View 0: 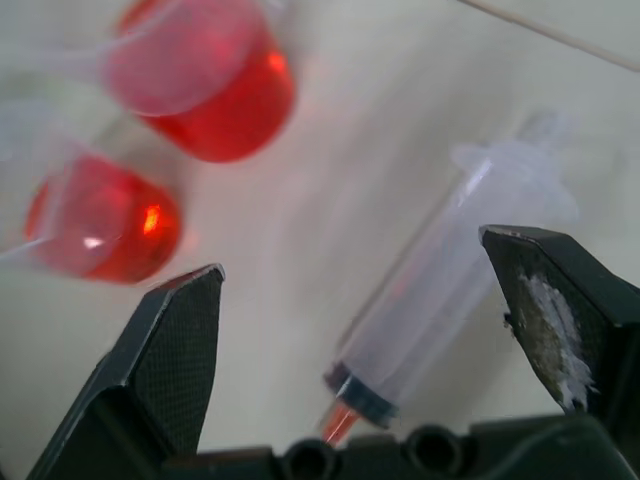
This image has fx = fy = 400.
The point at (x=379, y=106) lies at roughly 0.200 m from the camera.
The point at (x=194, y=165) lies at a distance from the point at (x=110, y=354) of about 0.170 m.
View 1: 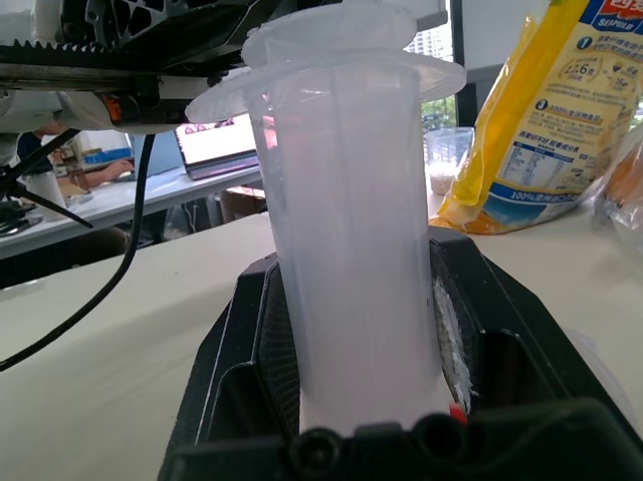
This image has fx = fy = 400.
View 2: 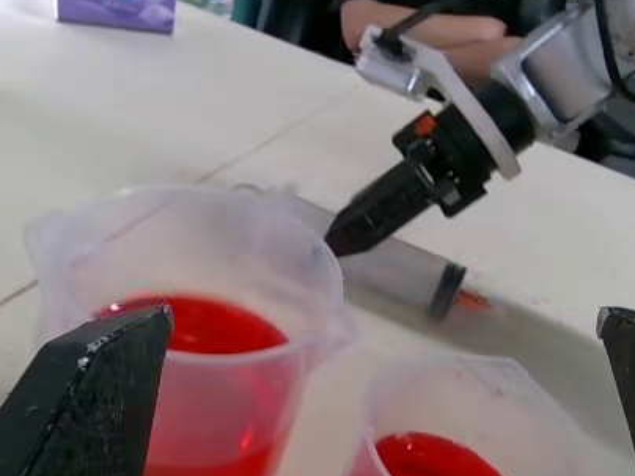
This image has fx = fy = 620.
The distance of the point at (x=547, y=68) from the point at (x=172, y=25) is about 0.474 m.
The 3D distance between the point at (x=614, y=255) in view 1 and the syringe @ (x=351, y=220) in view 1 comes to 0.379 m.
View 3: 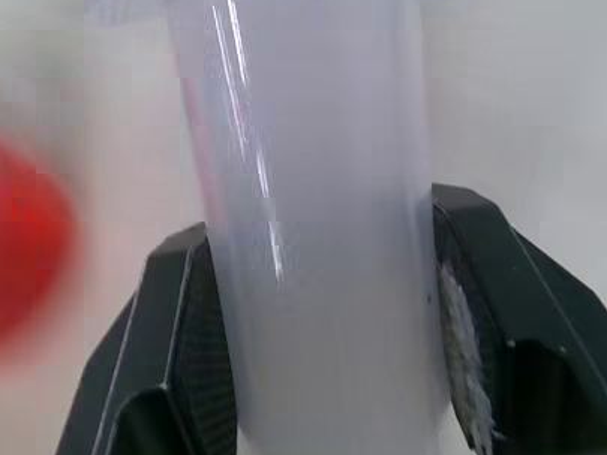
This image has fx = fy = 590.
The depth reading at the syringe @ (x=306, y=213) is 0.077 m.
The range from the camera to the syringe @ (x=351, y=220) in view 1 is 0.075 m.
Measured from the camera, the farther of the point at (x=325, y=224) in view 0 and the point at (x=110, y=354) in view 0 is the point at (x=325, y=224) in view 0.
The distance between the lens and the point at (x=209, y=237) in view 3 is 0.083 m.
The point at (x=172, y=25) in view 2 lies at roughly 0.688 m from the camera.
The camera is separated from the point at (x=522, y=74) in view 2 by 0.334 m.
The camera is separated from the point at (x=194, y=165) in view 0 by 0.220 m.
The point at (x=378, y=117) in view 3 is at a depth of 0.077 m.
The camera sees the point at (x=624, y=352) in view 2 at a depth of 0.092 m.
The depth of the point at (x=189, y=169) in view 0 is 0.220 m.
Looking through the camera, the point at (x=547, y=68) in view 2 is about 0.330 m away.
